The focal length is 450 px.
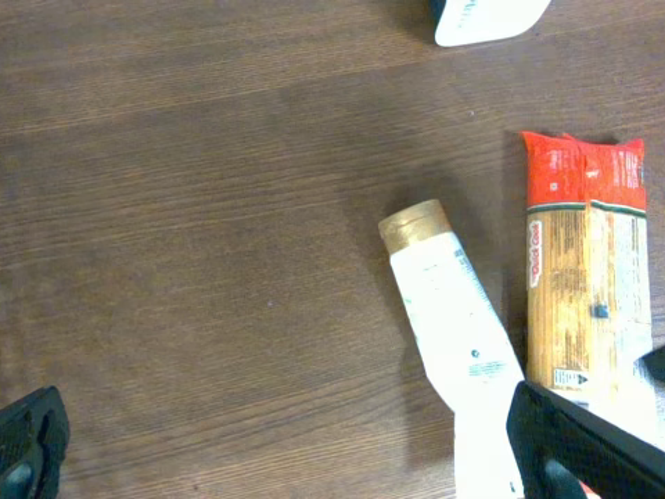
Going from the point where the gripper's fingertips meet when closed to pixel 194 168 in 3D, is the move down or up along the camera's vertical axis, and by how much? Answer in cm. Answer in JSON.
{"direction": "up", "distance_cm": 9.9}

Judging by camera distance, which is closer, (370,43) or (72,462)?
(72,462)

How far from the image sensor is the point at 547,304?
338mm

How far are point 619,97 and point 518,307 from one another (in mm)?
208

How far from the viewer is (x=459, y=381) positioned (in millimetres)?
316

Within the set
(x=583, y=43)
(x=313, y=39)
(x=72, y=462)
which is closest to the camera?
(x=72, y=462)

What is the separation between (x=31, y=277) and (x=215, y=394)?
16.9 centimetres

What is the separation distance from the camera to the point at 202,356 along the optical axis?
33.0 centimetres

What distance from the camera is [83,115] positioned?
0.352 m

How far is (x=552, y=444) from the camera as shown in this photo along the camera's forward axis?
0.078 metres

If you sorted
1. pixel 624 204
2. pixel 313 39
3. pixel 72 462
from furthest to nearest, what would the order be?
pixel 313 39 → pixel 624 204 → pixel 72 462

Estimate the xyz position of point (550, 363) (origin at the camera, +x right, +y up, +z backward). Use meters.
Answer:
(0.152, -0.081, -0.330)

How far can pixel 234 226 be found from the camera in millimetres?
351

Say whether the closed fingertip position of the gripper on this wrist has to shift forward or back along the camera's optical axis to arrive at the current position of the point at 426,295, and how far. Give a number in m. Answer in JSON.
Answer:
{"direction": "forward", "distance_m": 0.220}

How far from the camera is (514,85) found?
15.75 inches

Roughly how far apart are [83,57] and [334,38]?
0.214 meters

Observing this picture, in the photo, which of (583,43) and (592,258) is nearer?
(592,258)

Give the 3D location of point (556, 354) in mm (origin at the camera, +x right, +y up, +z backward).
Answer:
(156, -73, -329)

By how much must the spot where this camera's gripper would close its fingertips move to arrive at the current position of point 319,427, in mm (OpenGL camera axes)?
(-1, -98, -237)

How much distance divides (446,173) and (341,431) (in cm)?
21.9

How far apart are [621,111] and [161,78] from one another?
39.3 centimetres

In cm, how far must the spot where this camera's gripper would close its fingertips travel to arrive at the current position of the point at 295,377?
25.0

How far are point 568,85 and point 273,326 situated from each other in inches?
12.82

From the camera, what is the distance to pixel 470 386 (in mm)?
317

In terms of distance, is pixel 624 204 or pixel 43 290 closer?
pixel 43 290

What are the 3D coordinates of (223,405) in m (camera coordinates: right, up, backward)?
(-0.081, -0.115, -0.326)

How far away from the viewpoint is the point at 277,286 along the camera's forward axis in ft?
1.136
